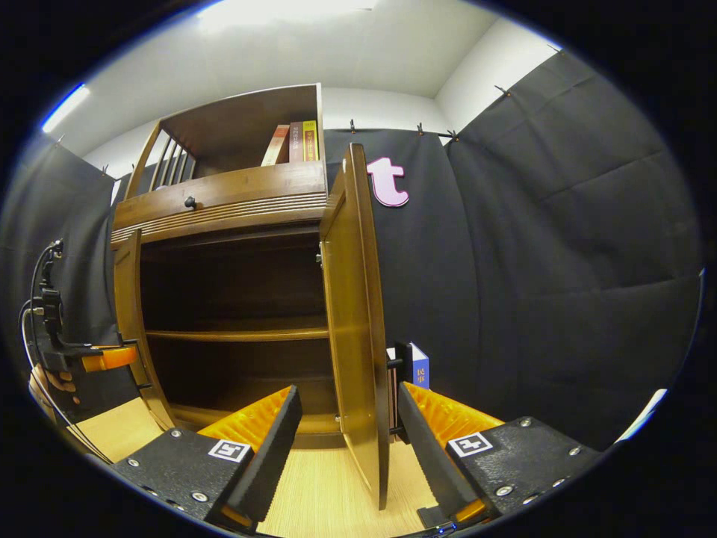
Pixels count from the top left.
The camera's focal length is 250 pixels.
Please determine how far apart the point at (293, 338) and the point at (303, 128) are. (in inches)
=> Somewhere around 28.9 inches.
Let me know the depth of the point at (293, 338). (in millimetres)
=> About 461 millimetres from the camera.
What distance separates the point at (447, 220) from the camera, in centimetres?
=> Its depth is about 107.3 centimetres.
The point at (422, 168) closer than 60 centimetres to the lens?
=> No.
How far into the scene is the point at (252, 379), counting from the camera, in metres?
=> 0.790 metres or so.
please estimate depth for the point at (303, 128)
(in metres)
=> Its depth is about 0.666 metres.
